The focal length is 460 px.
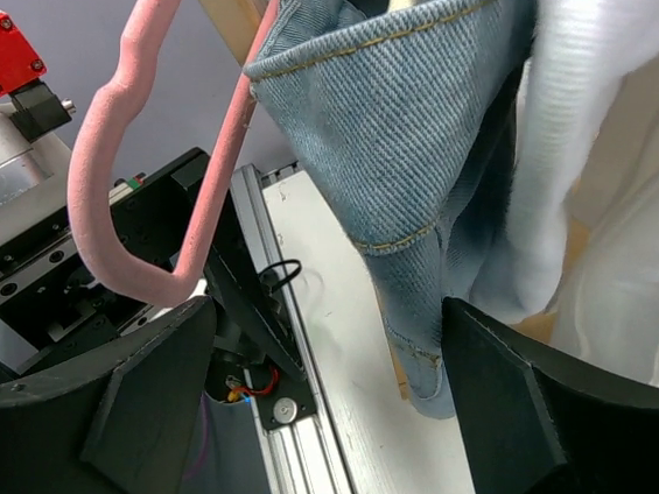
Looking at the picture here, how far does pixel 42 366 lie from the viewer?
19.8 cm

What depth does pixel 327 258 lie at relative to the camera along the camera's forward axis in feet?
2.047

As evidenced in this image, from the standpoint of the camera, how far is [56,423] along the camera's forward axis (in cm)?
6.6

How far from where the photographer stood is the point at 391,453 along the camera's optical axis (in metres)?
0.499

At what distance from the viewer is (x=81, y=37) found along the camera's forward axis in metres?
0.481

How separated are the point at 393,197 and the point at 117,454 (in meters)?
0.077

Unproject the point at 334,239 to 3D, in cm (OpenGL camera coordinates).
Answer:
(0.6, 1.0, -63.2)

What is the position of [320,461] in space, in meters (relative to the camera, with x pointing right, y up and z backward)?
(-0.011, -0.243, -0.518)

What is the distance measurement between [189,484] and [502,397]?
566mm

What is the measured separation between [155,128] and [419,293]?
576 mm

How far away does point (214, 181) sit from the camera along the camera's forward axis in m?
0.166

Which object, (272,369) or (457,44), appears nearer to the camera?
(457,44)

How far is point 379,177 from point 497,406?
5.5cm

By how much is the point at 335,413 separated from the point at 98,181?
0.473 m

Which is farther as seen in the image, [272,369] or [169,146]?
[169,146]

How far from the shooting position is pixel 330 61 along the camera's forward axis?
91 mm

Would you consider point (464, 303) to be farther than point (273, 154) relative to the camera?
No

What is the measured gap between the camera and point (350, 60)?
0.090 meters

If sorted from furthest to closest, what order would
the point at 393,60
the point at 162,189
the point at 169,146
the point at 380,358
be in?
the point at 169,146 → the point at 380,358 → the point at 162,189 → the point at 393,60

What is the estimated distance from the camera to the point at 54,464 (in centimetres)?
6.5

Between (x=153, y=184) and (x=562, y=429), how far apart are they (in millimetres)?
177

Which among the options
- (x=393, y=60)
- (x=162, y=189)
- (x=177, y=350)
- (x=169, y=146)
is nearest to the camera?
(x=393, y=60)

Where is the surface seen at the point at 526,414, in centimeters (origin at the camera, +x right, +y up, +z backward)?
(3.5, -3.0, -8.2)
